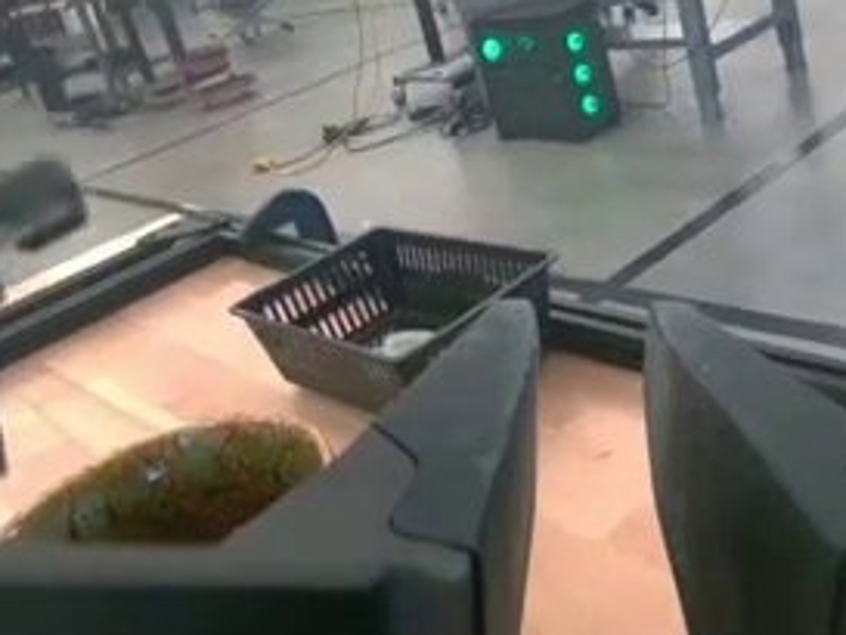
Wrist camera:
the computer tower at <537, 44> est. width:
0.52 m
